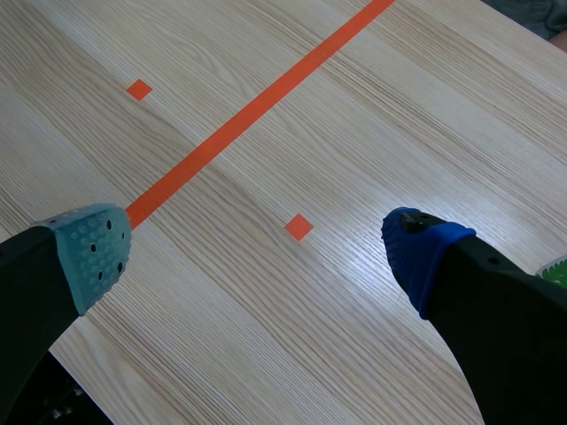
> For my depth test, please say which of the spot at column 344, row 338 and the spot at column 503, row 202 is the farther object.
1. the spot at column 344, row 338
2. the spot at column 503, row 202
2
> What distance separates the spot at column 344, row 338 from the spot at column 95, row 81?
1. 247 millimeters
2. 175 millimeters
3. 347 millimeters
3
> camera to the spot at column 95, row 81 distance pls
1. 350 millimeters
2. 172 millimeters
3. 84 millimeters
1
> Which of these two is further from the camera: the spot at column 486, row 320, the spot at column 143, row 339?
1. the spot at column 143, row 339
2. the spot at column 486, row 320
1
